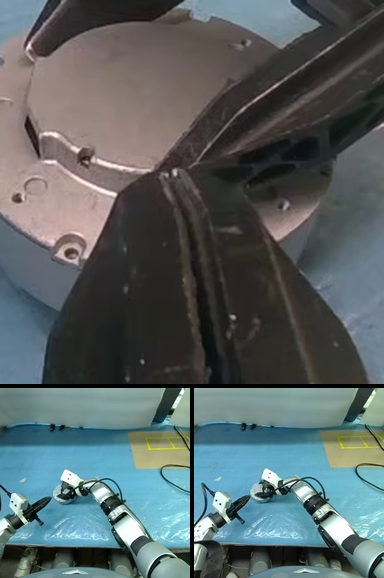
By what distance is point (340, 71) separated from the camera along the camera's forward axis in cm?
12.5

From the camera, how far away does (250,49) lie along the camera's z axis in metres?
0.162

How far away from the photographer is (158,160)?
0.134m

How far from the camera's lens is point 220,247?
0.076 m

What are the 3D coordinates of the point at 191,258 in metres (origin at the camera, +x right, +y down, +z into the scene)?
(0.000, 0.007, 0.075)

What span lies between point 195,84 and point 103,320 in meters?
0.093

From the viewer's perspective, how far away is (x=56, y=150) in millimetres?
139

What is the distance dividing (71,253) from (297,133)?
5.1cm

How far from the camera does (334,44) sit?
0.411ft

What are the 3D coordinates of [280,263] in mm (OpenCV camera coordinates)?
(10, 8, 77)

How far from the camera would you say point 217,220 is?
0.081 metres

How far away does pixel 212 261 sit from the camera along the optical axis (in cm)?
7.4

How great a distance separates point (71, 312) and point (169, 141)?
7.3 cm

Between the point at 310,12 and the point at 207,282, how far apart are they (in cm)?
11.7

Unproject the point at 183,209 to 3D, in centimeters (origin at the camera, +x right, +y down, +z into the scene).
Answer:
(-0.1, 0.2, 8.5)

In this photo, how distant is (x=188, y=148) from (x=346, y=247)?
0.088 m

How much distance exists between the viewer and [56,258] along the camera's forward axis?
130mm
